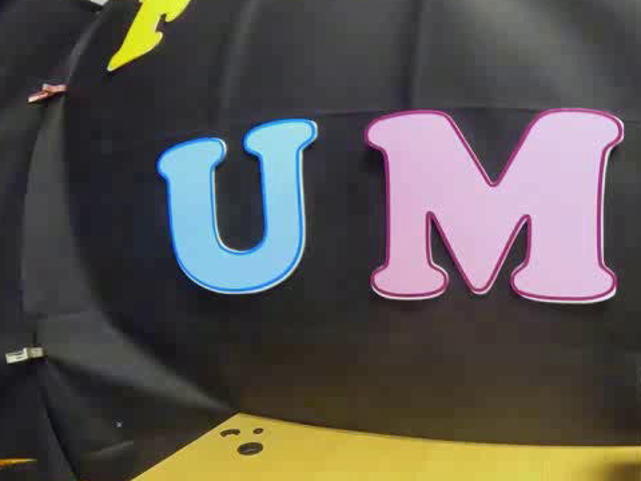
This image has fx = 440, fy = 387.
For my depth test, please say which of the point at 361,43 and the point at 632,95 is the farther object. The point at 361,43
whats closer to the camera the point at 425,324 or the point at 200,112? The point at 425,324
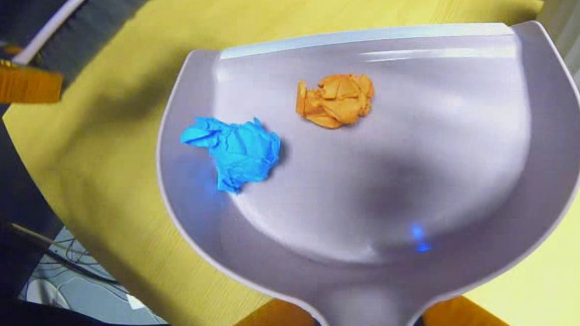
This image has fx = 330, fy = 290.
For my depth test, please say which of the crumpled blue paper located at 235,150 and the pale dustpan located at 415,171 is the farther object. The crumpled blue paper
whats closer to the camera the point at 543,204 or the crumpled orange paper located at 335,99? The point at 543,204
